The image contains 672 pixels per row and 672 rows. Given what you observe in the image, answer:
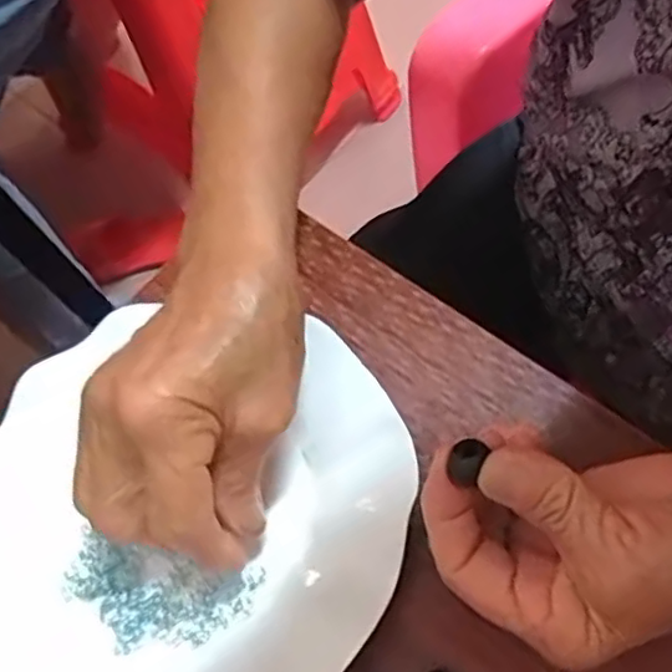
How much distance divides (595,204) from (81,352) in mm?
243

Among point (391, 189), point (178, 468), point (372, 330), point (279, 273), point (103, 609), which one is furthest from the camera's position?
point (391, 189)

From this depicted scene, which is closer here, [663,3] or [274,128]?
[663,3]

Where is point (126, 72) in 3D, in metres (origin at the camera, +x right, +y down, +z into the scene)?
(-0.270, -0.341, 0.966)

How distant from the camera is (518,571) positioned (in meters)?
0.24

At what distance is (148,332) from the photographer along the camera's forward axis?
0.878ft

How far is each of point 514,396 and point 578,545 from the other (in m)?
0.10

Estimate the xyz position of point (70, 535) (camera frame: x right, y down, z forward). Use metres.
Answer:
(-0.112, 0.084, 0.315)

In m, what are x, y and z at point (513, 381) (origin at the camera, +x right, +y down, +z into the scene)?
(0.081, 0.021, 0.326)

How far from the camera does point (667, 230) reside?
11.34 inches

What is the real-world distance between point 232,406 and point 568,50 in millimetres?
194

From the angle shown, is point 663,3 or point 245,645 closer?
point 663,3

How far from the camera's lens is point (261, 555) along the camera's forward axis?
30.4 centimetres

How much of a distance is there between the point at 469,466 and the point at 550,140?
0.17 meters

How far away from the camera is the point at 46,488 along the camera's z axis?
0.32m

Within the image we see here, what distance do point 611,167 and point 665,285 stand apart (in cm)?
6.0

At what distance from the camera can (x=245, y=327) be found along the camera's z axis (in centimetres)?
25.5

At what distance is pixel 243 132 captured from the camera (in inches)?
11.73

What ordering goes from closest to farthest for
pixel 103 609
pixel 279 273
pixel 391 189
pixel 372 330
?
pixel 279 273, pixel 103 609, pixel 372 330, pixel 391 189

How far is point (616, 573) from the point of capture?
0.714 feet

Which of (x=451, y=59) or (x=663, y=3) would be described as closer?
(x=663, y=3)

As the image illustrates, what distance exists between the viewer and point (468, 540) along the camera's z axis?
24.6 cm
